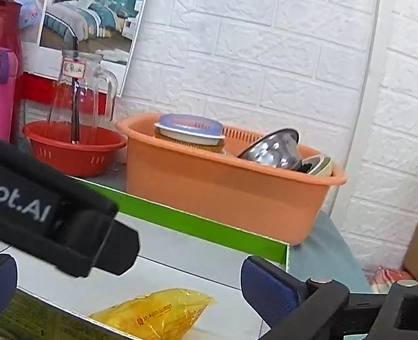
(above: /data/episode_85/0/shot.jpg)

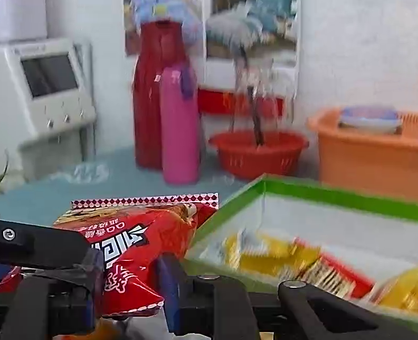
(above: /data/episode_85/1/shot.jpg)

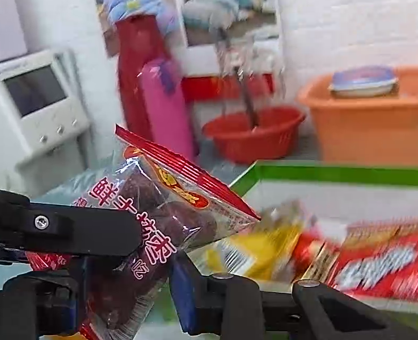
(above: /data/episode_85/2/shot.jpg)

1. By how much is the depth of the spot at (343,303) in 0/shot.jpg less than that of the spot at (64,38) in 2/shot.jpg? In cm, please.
72.7 cm
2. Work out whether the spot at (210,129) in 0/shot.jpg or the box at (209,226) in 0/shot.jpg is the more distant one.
the spot at (210,129) in 0/shot.jpg
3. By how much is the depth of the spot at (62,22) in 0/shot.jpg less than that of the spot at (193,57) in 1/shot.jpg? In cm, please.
10.9 cm
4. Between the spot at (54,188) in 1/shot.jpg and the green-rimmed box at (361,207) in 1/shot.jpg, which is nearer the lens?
the green-rimmed box at (361,207) in 1/shot.jpg
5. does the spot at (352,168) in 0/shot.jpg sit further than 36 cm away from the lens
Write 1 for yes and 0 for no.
1
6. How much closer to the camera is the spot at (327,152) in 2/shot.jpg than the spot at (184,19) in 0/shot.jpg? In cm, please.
15.2 cm
